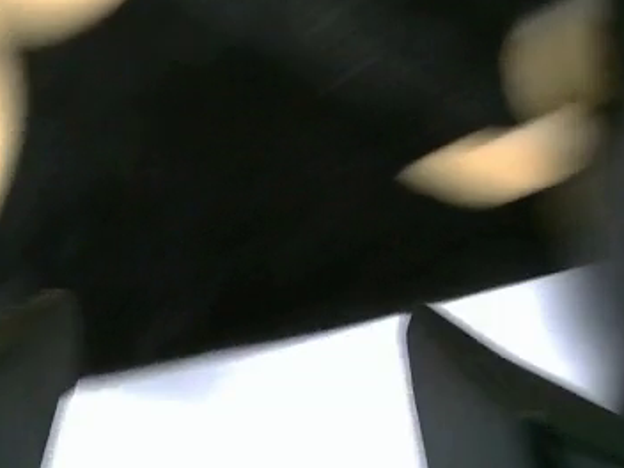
At what distance from the camera does the point at column 4, row 80 appear? Roughly is fine. -> Around 208 millimeters.
Estimate depth: the point at column 18, row 20. Roughly is fine. -> Around 207 millimeters.
Along the viewing direction, how far away is the point at column 48, row 94? Roughly is fine. -> Around 214 millimeters.
For the log: distance between the point at column 18, row 20 and the point at column 48, row 94? Roughly is fine. -> Around 24 millimeters.
How far does the camera sit from the point at column 284, row 148? Roughly is fine. -> Around 243 millimeters.
Distance, the point at column 2, row 167 to the point at column 284, row 148? Roughly is fine. -> Around 93 millimeters.
Say the depth of the point at column 2, row 167. Roughly is fine. -> Around 212 millimeters.
